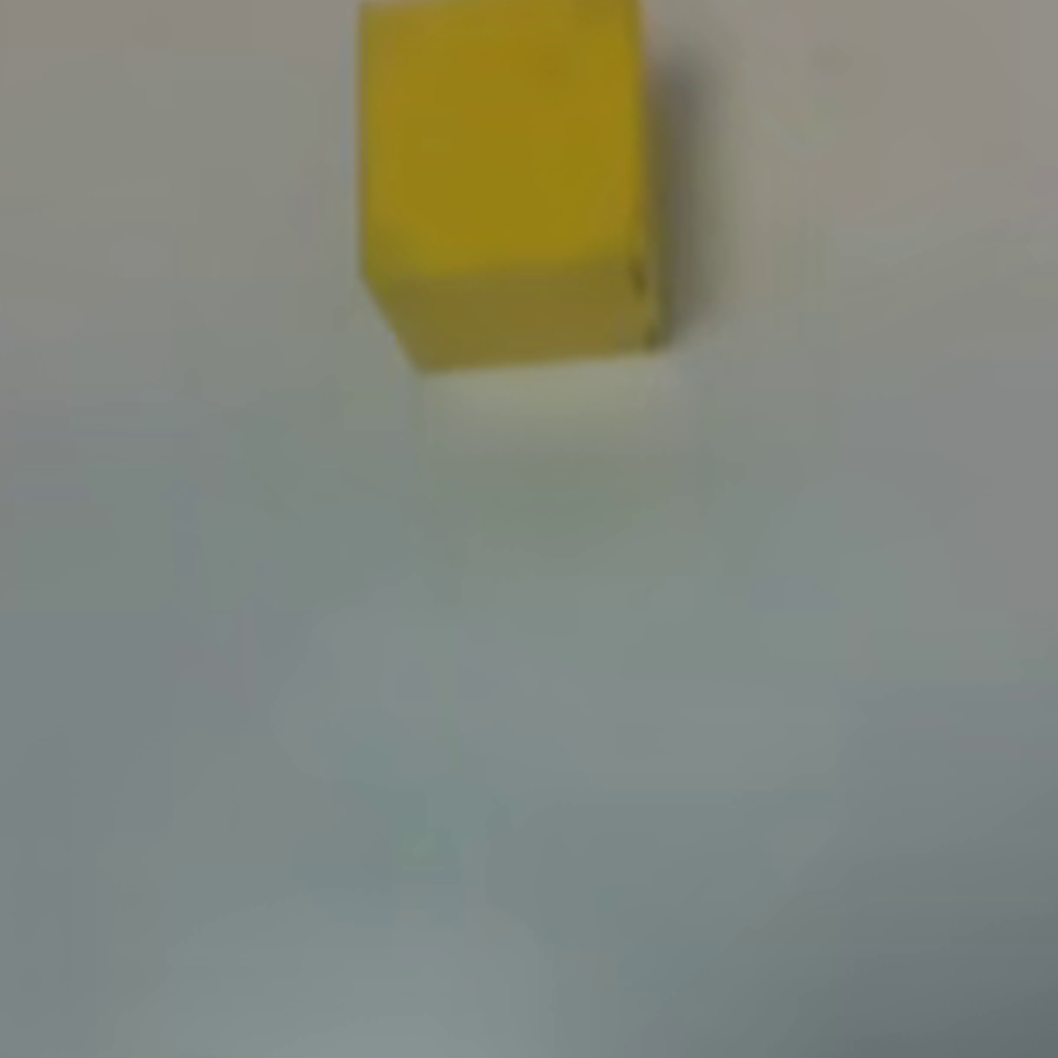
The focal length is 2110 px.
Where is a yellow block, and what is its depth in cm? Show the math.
Pixel: (508, 171)
Edge pixels: (360, 184), (651, 165)
Size in the image = sqrt((651 - 360)**2 + (184 - 165)**2) = 292 px
Real size ~ 3.9 cm
Depth = focal length * real size / size in the image = 2110 * 3.9 / 292 = 28.2 cm
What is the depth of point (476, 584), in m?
0.321
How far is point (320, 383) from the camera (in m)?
0.332
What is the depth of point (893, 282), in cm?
31.9
